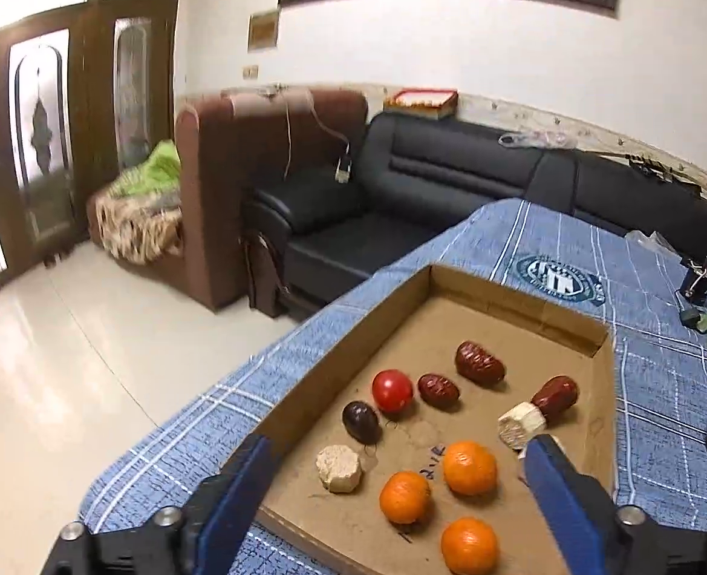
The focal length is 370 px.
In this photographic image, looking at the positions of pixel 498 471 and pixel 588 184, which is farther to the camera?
pixel 588 184

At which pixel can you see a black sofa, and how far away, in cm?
[462,184], 143.4 cm

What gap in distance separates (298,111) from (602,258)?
52.85 inches

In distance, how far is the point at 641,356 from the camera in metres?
0.311

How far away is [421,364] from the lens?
29.9 cm

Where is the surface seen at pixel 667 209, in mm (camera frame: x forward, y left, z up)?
(1002, -1144, 346)

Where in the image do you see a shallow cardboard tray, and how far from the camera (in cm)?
(342, 353), 27.1 cm

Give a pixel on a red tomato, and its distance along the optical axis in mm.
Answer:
(393, 390), 243 mm

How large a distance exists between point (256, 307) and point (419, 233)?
31.49 inches

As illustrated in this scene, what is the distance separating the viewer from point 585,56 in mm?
1131

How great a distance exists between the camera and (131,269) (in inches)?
79.36

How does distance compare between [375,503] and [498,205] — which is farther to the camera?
[498,205]

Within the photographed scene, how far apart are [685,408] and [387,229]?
130.4 cm

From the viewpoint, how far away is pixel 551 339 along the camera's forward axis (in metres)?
0.335

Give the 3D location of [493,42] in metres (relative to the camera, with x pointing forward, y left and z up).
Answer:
(1.344, -0.583, 1.150)

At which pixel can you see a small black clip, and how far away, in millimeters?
(698, 287), 426 millimeters

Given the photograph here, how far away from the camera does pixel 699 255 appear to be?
94.3 cm

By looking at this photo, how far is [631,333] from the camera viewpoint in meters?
0.353

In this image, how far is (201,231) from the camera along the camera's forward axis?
4.577 ft

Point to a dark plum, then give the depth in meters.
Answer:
[361, 421], 0.227 meters

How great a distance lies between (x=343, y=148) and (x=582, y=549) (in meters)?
1.826

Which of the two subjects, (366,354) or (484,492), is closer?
(484,492)
